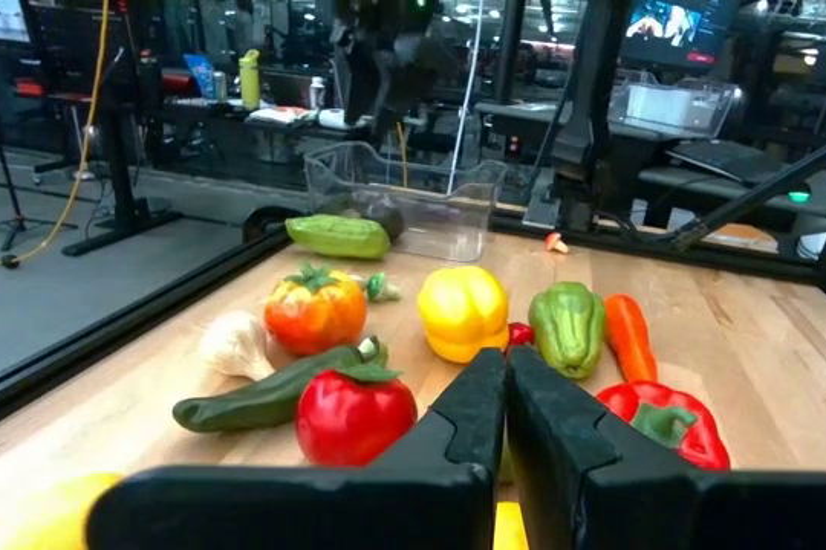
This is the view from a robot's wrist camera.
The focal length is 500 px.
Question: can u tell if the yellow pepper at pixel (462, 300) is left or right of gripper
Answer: Should be left.

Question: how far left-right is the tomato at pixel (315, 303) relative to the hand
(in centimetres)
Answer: My estimate is 12.7 centimetres left.

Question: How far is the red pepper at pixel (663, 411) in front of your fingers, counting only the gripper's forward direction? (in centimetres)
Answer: Roughly 12.9 centimetres ahead of the tips.

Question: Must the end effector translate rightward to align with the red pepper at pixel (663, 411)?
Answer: yes

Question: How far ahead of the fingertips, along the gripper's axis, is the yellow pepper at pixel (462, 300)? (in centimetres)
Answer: 28.1 centimetres.

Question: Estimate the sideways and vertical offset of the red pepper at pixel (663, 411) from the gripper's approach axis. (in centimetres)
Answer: The in-plane displacement from the gripper axis to the red pepper at pixel (663, 411) amounts to 9.8 centimetres right and 10.2 centimetres down.

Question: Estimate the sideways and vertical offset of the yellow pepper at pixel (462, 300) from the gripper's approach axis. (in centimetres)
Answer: The gripper should go 1.1 centimetres left and 9.9 centimetres down.

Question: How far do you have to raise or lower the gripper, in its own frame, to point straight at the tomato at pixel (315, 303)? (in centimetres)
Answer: In the tool frame, the vertical correction needed to align with the tomato at pixel (315, 303) is 9.5 centimetres down.

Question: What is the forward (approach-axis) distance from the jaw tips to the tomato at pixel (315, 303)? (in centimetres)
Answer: 26.4 centimetres more.

